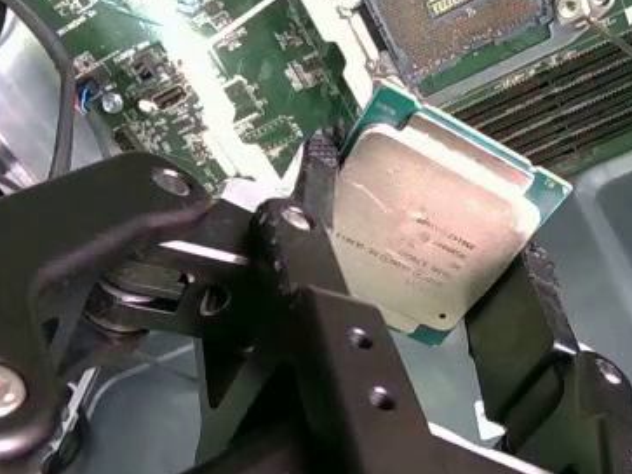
Could you estimate how far point (x=309, y=208) is from the camera?
1: 359 millimeters
2: 126 millimeters
3: 213 millimeters
4: 75 millimeters
2

the camera and the chip @ (x=429, y=223) more than 300 millimeters apart?
1: Yes
2: No
2

Work out how far point (x=484, y=192) is from the camera's viewpoint.
1: 141 millimeters
2: 287 millimeters
1

Calculate the distance from point (x=107, y=264) to the chip @ (x=429, y=223).
1: 37 millimeters
2: 74 millimeters
2

Let me know the depth of point (x=359, y=394).
1: 43 millimeters
2: 24 millimeters
3: 78 millimeters
4: 143 millimeters
3

How much distance separates the camera from point (x=107, y=264)?
1: 41 millimeters
2: 62 millimeters
3: 142 millimeters
4: 94 millimeters
4

